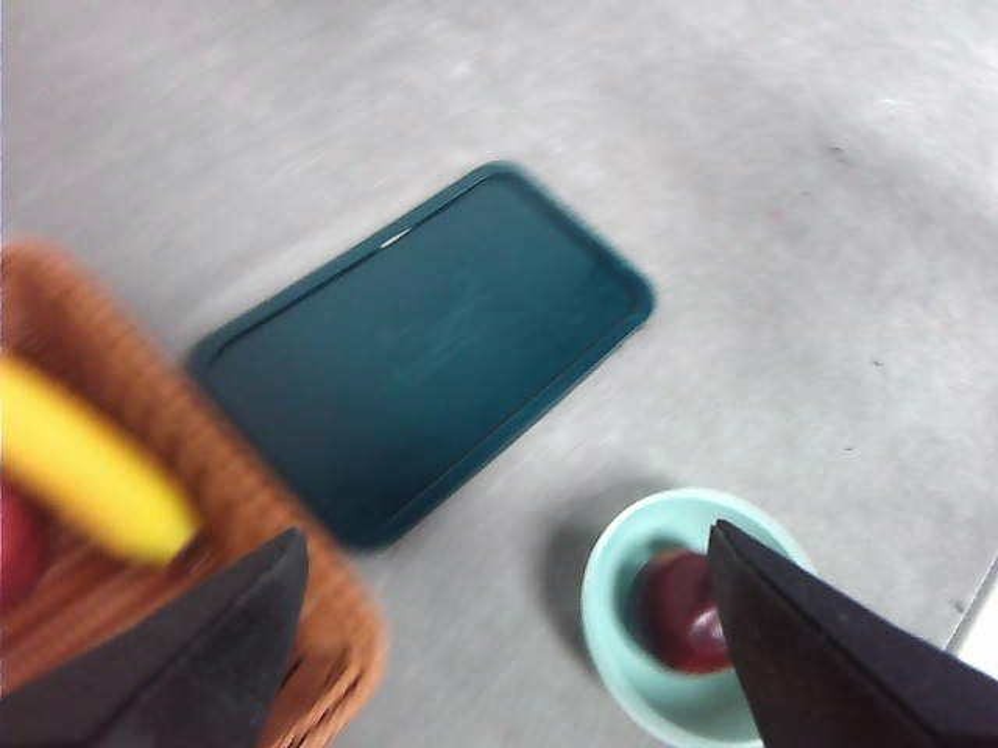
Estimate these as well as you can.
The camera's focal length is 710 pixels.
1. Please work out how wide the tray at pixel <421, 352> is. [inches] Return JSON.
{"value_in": 6.5}
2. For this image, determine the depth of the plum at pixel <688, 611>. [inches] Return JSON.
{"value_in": 13.5}
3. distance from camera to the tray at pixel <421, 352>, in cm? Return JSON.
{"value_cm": 43.5}
